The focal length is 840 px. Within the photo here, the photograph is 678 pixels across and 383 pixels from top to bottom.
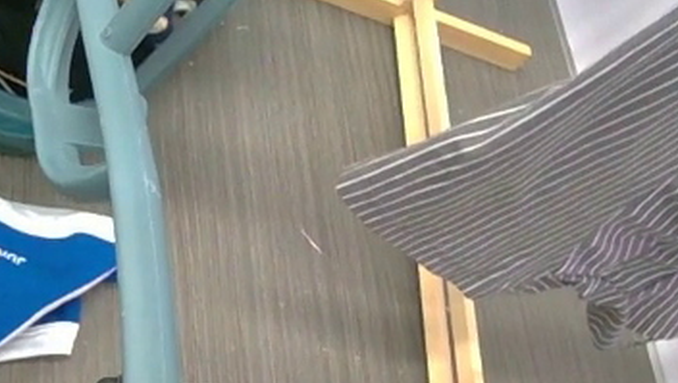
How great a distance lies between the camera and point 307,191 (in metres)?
0.635

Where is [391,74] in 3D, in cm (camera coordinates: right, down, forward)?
(4.1, -9.8, 75.7)

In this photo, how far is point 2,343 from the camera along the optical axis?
0.435m

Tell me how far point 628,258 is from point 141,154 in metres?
0.401

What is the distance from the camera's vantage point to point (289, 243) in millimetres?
602

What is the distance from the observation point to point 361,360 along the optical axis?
1.921 ft

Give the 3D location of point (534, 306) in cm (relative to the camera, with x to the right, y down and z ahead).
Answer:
(15.4, 9.6, 71.1)

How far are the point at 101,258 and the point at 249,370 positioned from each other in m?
0.127

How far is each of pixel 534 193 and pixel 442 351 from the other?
221mm

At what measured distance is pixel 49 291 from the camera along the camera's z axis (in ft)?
1.440

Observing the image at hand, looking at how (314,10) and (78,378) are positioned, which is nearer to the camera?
(78,378)

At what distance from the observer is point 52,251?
463mm

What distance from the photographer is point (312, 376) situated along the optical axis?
0.557 meters

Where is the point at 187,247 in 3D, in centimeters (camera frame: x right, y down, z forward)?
(-10.1, 3.7, 55.1)

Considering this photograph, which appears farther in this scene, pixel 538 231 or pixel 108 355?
pixel 108 355

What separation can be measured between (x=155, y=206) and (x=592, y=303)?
440 mm

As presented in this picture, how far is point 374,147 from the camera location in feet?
2.296

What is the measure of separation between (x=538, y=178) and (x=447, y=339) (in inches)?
8.96

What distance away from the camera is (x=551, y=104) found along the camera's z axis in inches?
14.13

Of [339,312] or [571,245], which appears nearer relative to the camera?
[571,245]

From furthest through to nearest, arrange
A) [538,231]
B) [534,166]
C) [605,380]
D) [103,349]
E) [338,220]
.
[605,380]
[338,220]
[103,349]
[538,231]
[534,166]

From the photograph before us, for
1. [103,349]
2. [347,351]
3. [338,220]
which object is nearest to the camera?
[103,349]

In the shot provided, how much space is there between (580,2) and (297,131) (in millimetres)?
425
